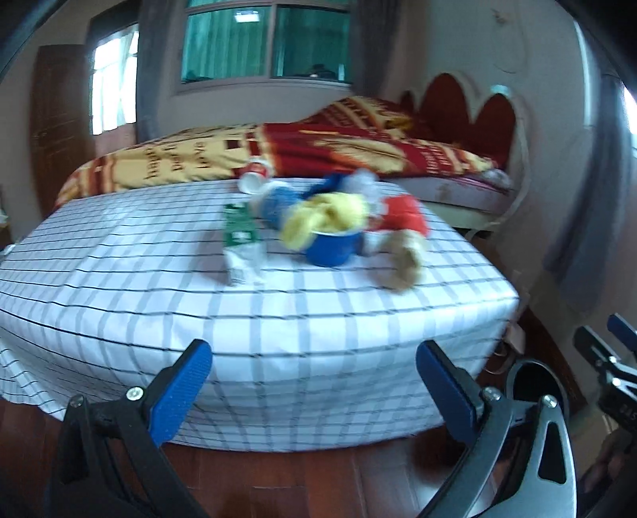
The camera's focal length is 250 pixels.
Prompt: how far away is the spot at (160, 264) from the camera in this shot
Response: approximately 0.278 meters

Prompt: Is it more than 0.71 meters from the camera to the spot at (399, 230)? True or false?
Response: false

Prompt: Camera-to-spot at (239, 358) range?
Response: approximately 0.201 meters

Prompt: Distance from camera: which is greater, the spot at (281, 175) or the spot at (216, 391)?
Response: the spot at (281, 175)

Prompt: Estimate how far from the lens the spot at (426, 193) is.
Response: approximately 0.763 meters

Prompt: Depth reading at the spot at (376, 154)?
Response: approximately 0.674 meters

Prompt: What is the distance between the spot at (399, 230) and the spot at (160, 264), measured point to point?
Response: approximately 0.318 meters

